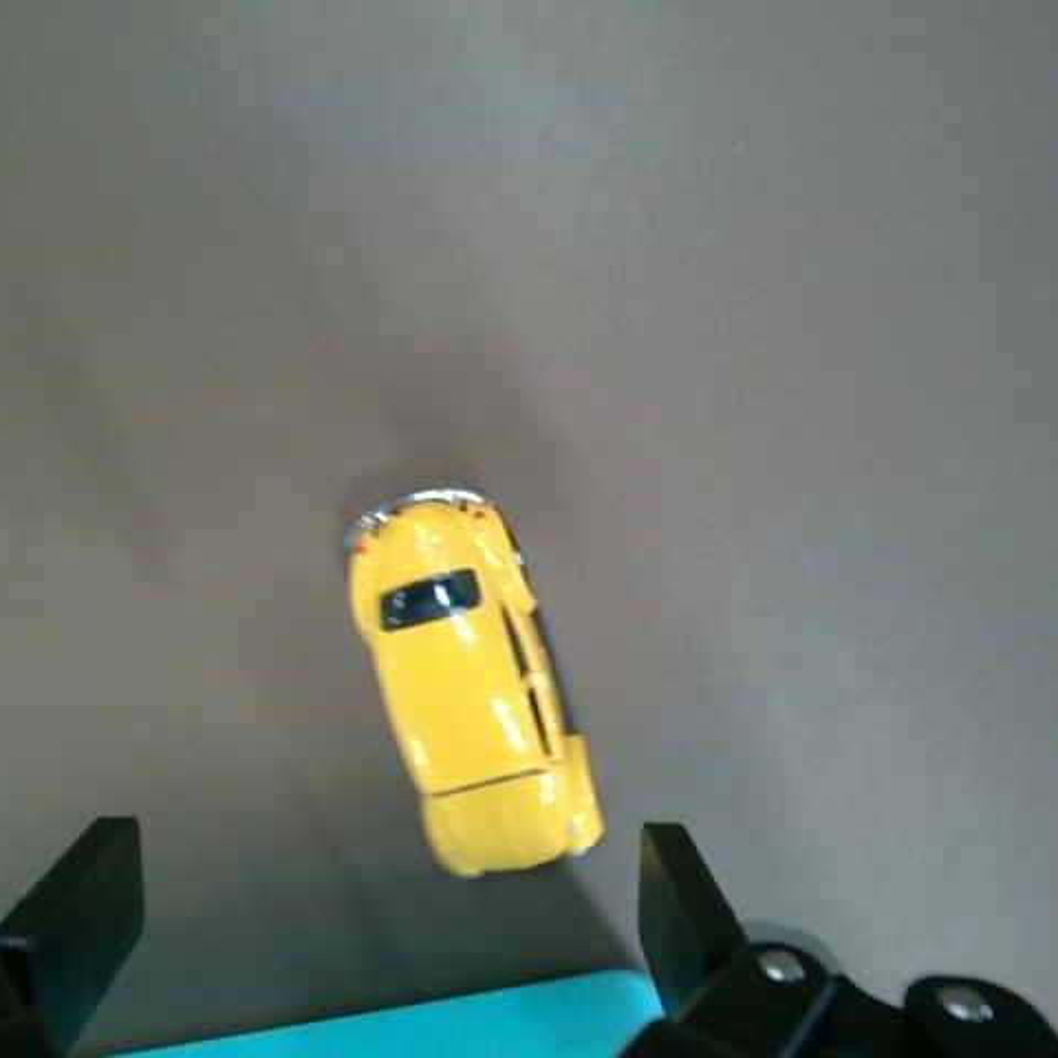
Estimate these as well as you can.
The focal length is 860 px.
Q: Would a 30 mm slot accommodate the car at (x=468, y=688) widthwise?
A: No.
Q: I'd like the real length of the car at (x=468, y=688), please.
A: That's around 101 mm.
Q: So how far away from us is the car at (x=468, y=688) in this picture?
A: The car at (x=468, y=688) sits about 210 mm away.
